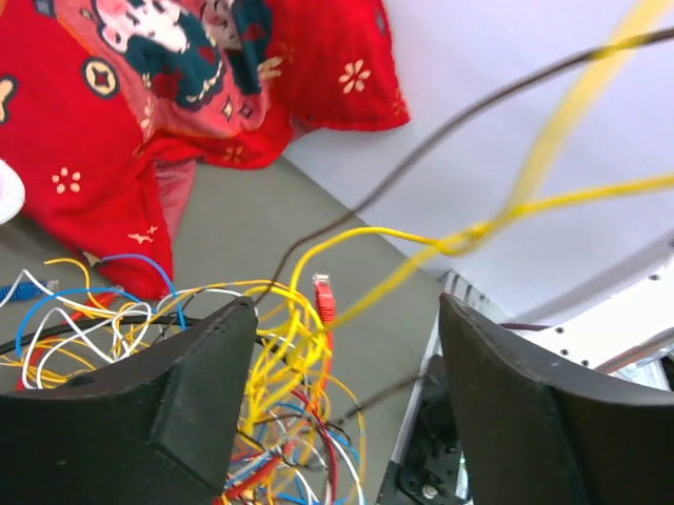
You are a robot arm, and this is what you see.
<question>hey which is further back, the spot at (592, 318) or the spot at (337, 61)
Tell me briefly.</question>
<answer>The spot at (337, 61).</answer>
<question>Is the spot at (173, 271) farther from the camera than the spot at (411, 146), or is it the other way around? Tell me briefly.</question>
<answer>Looks like the spot at (411, 146).</answer>
<question>Tell me the distance from the viewpoint to the spot at (556, 23). Tell me briefly.</question>
<answer>Looks like 521 millimeters.</answer>
